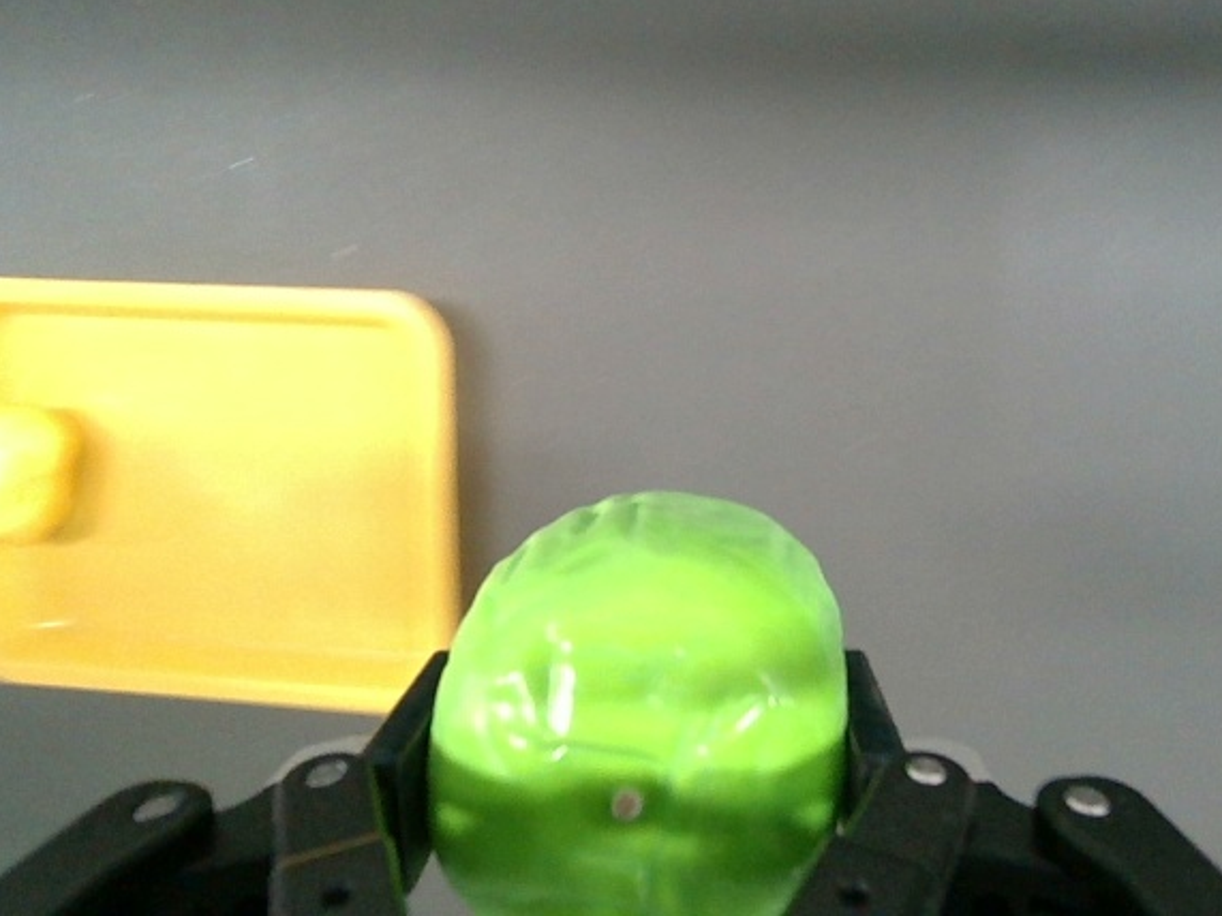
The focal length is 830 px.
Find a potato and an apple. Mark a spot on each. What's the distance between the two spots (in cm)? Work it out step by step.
Potato: at (28, 474), depth ≈ 49.1 cm
Apple: at (638, 713), depth ≈ 11.1 cm
Offset in the image plane ≈ 38.7 cm
Depth offset = 49.1 - 11.1 = 38.0 cm
Total distance = √(offset in the image plane² + depth offset²) = √(38.7² + 38.0²) = 54.2 cm
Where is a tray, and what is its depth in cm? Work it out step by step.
Location: (251, 508)
Opposite edges: (36, 491), (455, 505)
Size in pixels = √((455 - 36)² + (505 - 491)²) = 419 px
Real size ≈ 25.7 cm
Depth = focal length · real size / size in pixels = 830 · 25.7 / 419 = 50.9 cm
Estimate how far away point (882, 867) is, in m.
0.086
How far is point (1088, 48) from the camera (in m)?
0.448
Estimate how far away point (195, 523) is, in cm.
53.5
